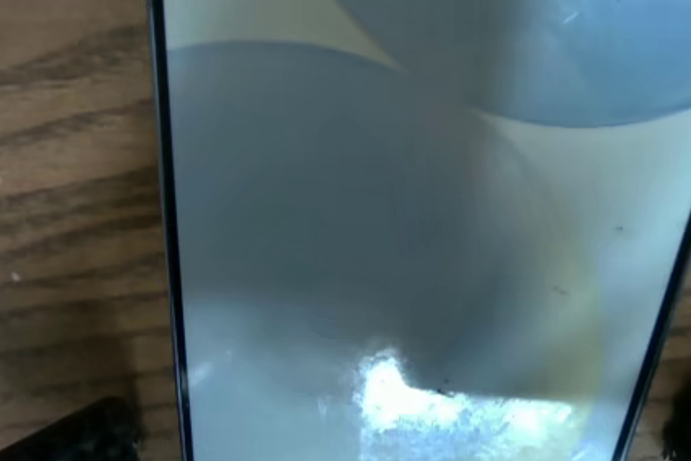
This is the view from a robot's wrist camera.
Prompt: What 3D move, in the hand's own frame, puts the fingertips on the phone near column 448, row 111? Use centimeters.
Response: 0.9 cm right, 5.7 cm up, 0.1 cm back

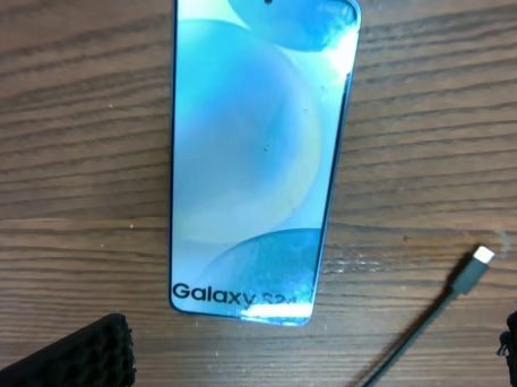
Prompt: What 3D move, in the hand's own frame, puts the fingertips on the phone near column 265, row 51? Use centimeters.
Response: 1.8 cm left, 6.2 cm up, 9.5 cm forward

